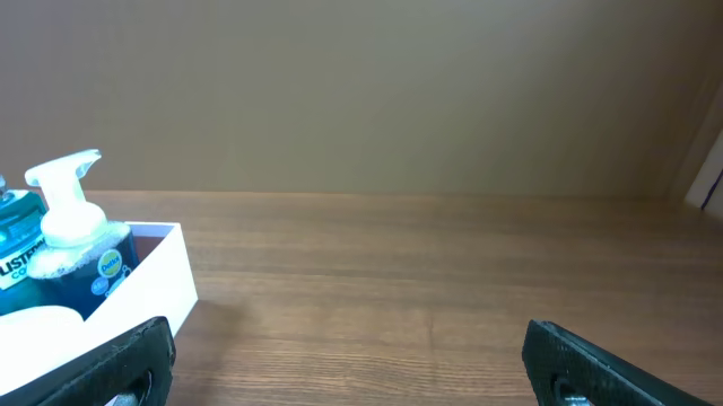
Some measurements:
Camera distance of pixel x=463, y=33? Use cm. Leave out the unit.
52.3
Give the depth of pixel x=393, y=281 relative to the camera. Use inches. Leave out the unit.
16.5
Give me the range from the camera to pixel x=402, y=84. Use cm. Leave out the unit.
55.6
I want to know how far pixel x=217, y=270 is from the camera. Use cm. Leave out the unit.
43.5
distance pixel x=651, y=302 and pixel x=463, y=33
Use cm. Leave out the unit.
40.9
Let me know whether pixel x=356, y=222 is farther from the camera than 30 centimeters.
yes
